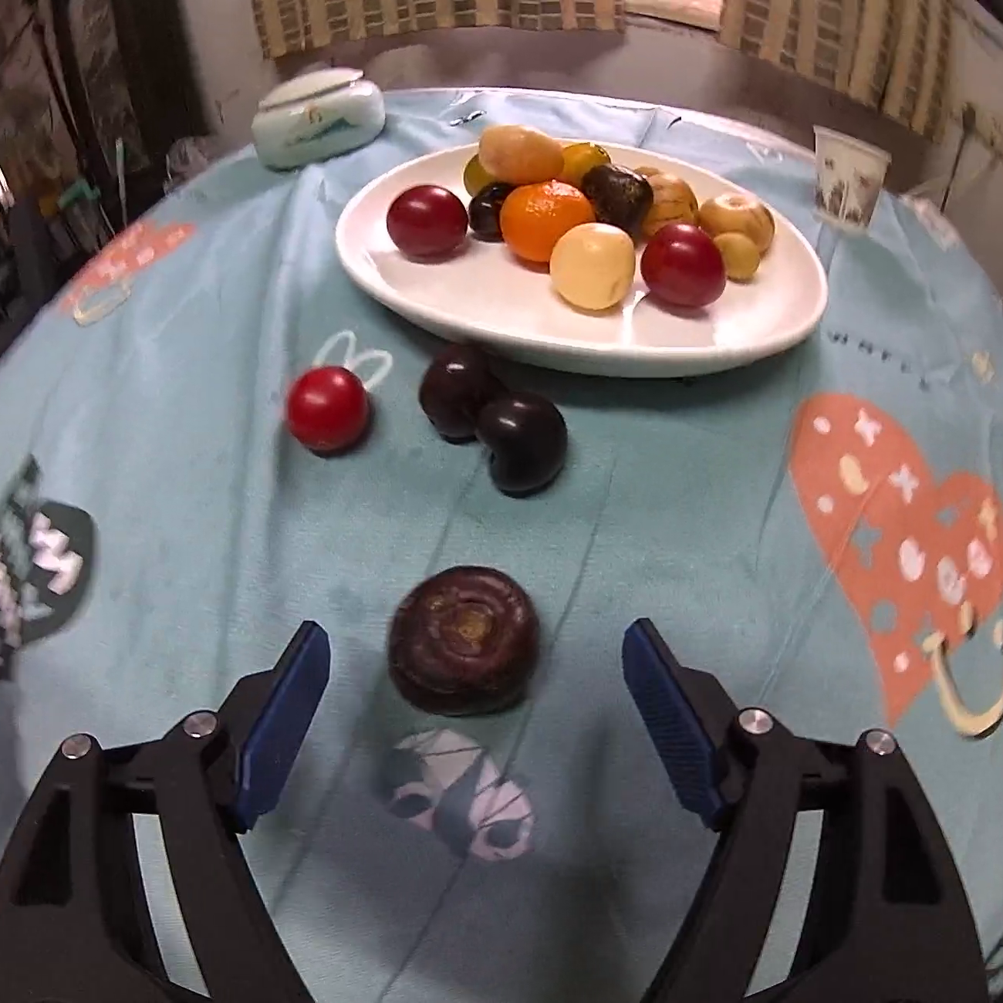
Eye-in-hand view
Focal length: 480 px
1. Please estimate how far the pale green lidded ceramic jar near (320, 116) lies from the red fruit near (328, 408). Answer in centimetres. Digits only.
35.4
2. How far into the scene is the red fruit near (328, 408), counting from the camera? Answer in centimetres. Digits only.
15.9
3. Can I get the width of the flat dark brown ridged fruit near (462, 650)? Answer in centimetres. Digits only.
4.0
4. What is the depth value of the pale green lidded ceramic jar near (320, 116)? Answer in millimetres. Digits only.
300
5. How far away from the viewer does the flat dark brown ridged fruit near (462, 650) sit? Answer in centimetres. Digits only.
11.6
